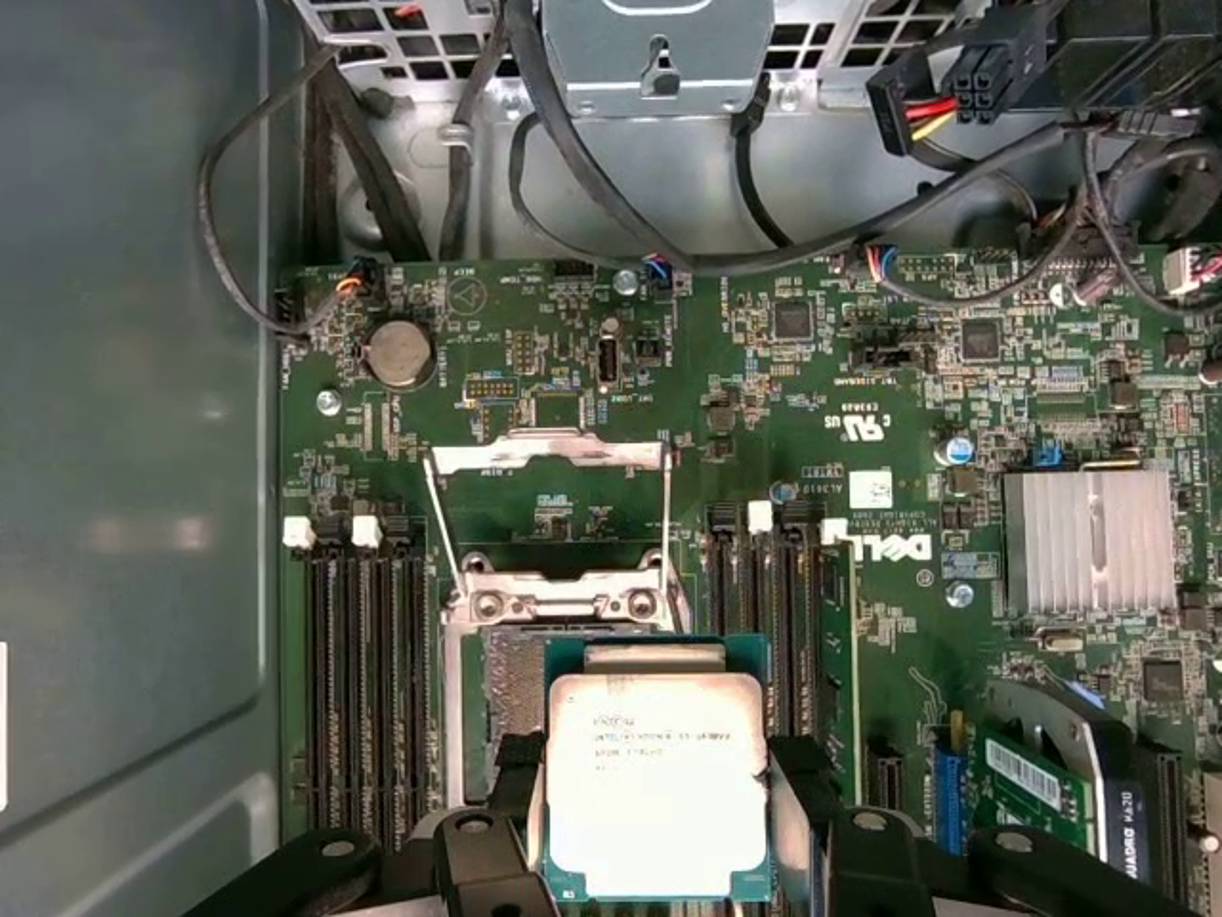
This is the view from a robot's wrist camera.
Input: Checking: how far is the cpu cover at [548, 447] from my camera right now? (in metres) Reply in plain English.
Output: The cpu cover at [548, 447] sits about 0.233 meters away.
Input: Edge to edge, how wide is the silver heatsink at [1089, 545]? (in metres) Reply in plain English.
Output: 0.047 meters wide.
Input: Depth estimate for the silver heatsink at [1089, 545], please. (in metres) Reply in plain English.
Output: Approximately 0.219 meters.
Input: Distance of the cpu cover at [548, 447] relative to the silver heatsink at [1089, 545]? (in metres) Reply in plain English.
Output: roughly 0.162 meters
